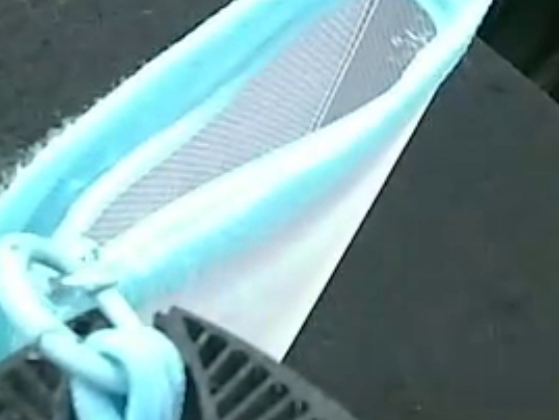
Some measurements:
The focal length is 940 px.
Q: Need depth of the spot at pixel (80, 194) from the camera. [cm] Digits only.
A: 14.6
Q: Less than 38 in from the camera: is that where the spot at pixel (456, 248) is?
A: Yes.
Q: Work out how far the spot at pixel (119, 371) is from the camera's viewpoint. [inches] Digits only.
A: 4.5
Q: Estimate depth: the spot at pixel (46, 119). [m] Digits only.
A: 0.386
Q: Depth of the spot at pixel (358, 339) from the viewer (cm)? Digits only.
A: 37.9
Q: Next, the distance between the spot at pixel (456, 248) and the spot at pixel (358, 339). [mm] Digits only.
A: 68
